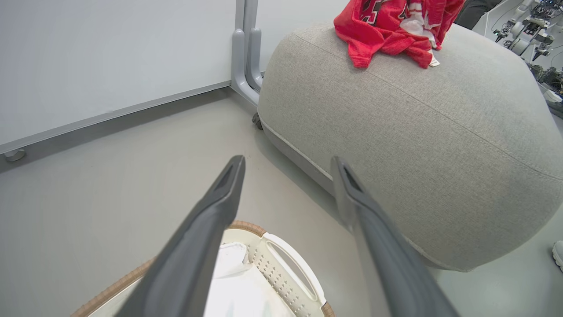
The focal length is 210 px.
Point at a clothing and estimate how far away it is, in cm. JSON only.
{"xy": [382, 30], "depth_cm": 34.4}
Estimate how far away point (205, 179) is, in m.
0.52
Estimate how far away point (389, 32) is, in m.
0.34
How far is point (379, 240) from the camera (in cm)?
6.4
